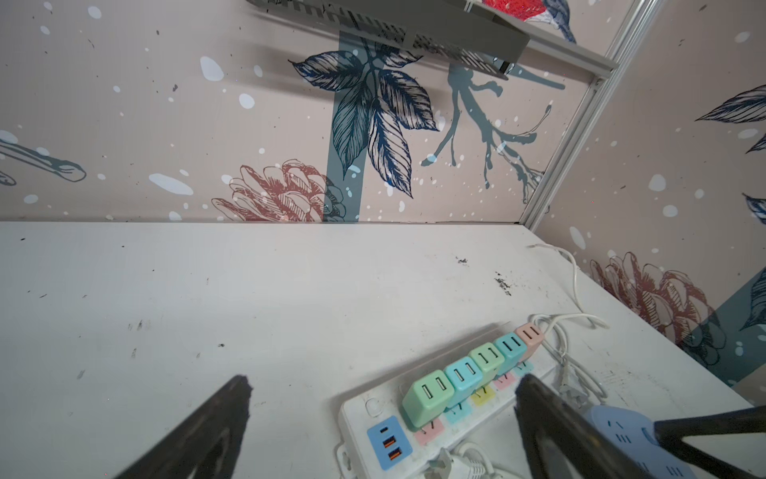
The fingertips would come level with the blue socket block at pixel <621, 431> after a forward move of 12.0 centimetres.
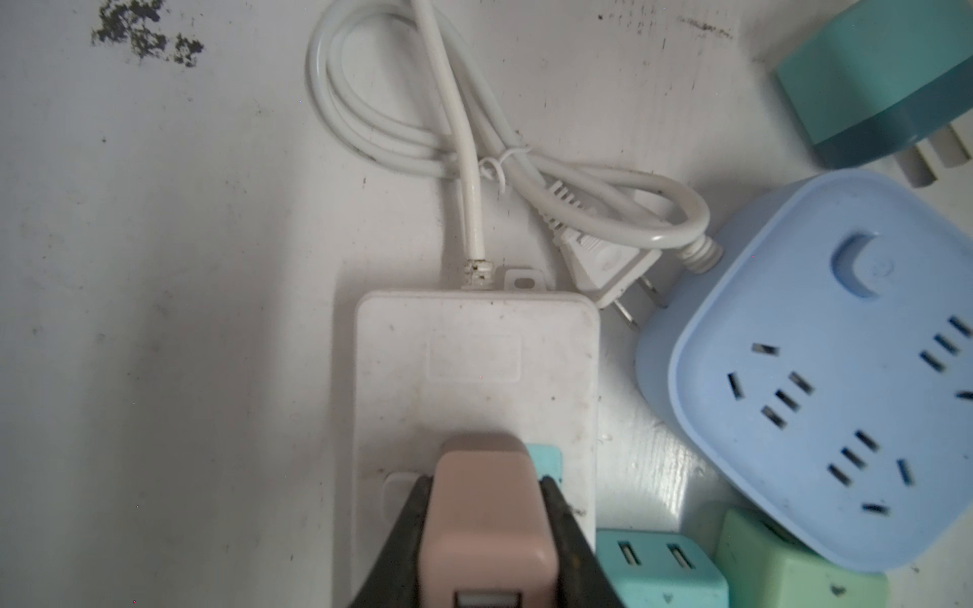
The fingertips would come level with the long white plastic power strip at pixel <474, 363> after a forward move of 2.6 centimetres.
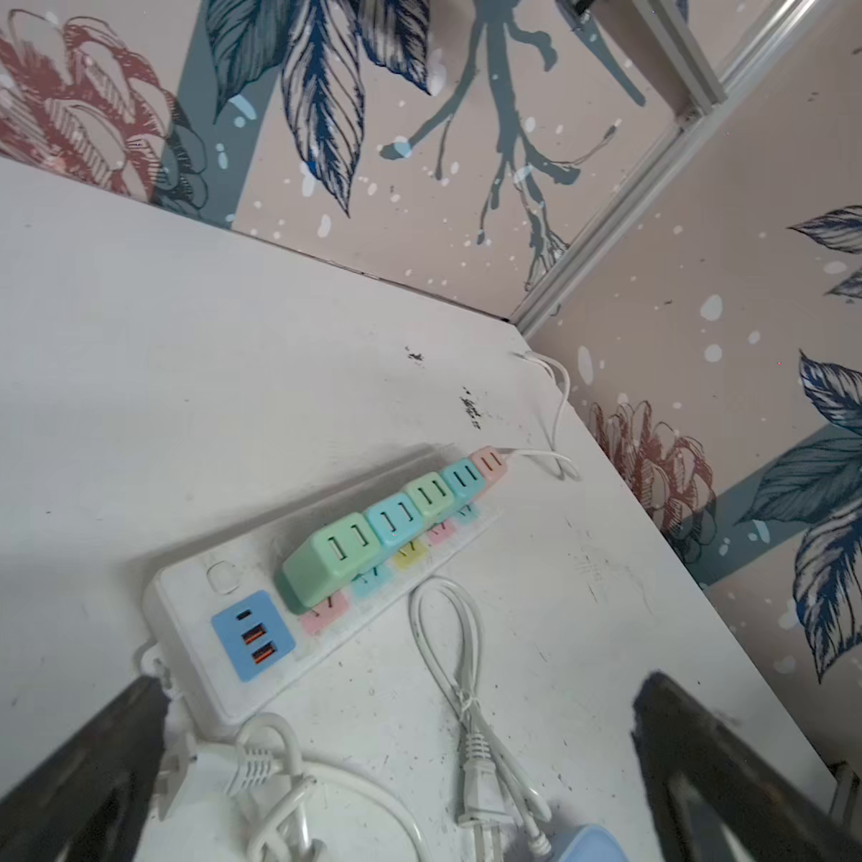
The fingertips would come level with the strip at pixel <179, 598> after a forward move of 11.6 centimetres.
